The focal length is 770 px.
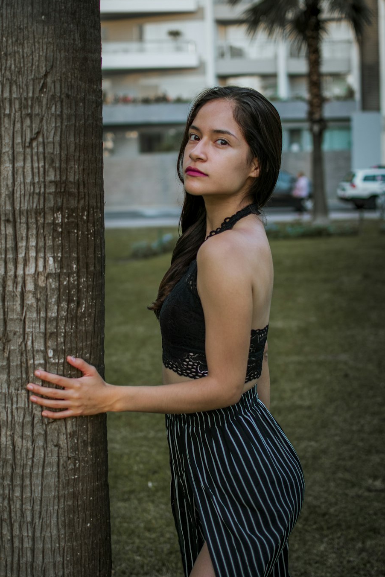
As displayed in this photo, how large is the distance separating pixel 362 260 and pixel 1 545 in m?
11.7

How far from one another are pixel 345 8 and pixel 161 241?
27.7 feet

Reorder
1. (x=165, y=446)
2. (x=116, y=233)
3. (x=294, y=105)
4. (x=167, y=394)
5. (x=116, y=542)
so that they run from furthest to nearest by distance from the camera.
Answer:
1. (x=294, y=105)
2. (x=116, y=233)
3. (x=165, y=446)
4. (x=116, y=542)
5. (x=167, y=394)

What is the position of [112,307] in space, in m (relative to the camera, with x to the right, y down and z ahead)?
(-1.04, 0.24, 10.04)

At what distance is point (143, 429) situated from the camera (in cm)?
527

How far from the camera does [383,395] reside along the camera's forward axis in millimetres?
5779

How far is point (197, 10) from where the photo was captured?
133 ft

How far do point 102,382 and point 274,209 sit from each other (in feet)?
93.2

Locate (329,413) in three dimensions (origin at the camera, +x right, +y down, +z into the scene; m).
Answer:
(0.97, 0.89, 5.44)

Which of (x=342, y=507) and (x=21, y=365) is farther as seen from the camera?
(x=342, y=507)

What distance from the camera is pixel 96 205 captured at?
192 cm

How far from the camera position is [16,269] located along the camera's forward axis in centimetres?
179

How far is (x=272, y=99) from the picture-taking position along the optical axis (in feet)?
112

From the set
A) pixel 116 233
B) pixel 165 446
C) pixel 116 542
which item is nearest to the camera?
pixel 116 542

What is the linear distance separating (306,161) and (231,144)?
35735 mm

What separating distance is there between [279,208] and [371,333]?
22329mm

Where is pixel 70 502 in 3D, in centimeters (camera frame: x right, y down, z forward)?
(-30, 53, 190)

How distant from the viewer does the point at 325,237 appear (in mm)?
17885

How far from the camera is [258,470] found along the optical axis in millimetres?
1877

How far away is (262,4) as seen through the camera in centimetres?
2032

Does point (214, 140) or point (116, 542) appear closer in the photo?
point (214, 140)

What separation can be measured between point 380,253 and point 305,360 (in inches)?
294
